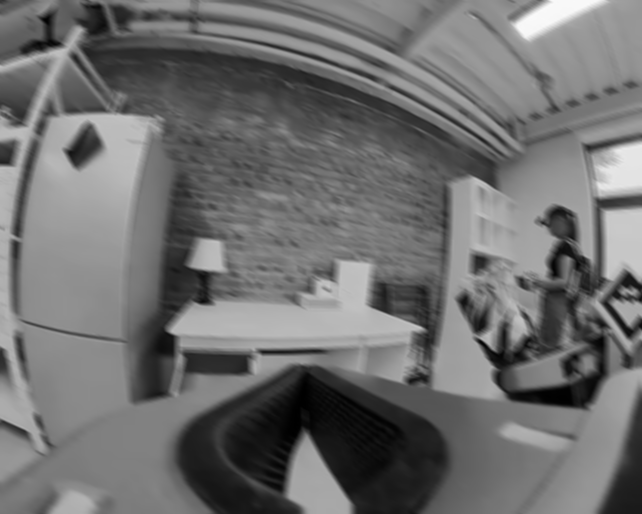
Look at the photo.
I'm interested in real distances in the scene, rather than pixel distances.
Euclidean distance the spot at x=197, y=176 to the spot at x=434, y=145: 2.19m
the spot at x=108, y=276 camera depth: 0.58m
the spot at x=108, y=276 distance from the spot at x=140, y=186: 0.35m
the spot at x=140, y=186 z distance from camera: 0.65m
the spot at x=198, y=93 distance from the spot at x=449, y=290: 2.57m
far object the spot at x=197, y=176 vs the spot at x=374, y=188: the spot at x=374, y=188
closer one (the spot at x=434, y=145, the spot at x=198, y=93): the spot at x=198, y=93
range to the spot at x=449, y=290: 1.92m
